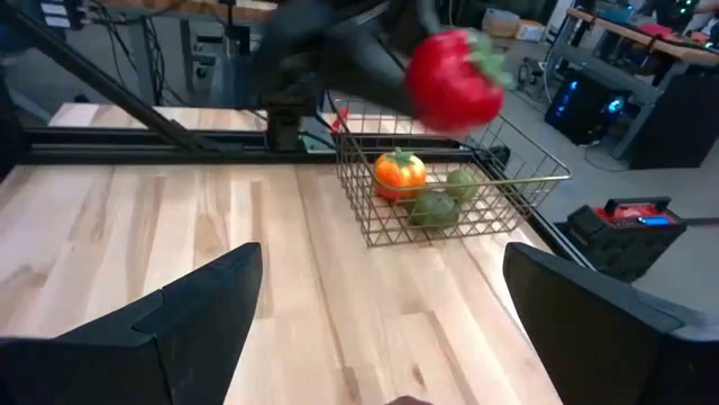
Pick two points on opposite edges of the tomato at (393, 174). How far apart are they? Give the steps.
Physical size ~ 7.3 cm
Opposite edges: (375, 176), (425, 172)
Size in pixels = sqrt((425 - 375)**2 + (176 - 172)**2) = 50 px
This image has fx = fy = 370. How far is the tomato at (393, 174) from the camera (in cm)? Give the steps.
Distance from the camera = focal length * physical size / size in pixels = 370 * 7.3 / 50 = 54.0 cm
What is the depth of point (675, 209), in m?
2.427
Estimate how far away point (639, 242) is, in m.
1.524
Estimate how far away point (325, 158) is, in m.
0.608
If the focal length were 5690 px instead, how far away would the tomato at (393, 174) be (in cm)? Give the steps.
Distance from the camera = focal length * physical size / size in pixels = 5690 * 7.3 / 50 = 830.7 cm
